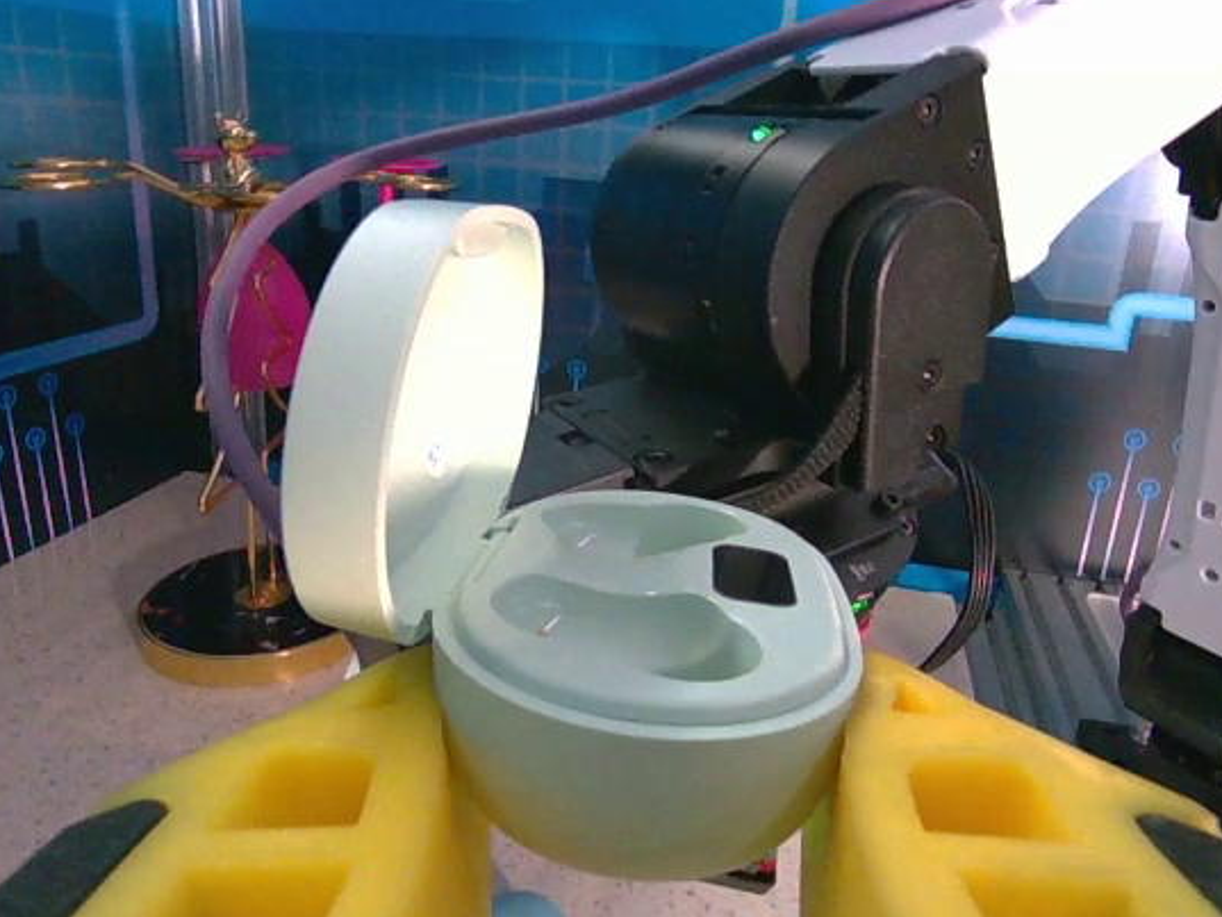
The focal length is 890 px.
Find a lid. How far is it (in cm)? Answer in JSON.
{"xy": [447, 403], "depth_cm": 10.3}
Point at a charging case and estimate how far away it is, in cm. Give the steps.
Location: (645, 651)
Edges: (321, 299), (783, 838)
Size in pixels = √((783 − 321)² + (838 − 299)²) = 710 px
Real size ≈ 5.7 cm
Depth = focal length × real size ÷ size in pixels = 890 × 5.7 ÷ 710 = 7.1 cm
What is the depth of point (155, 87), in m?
0.747
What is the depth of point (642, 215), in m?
0.193
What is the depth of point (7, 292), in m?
0.641
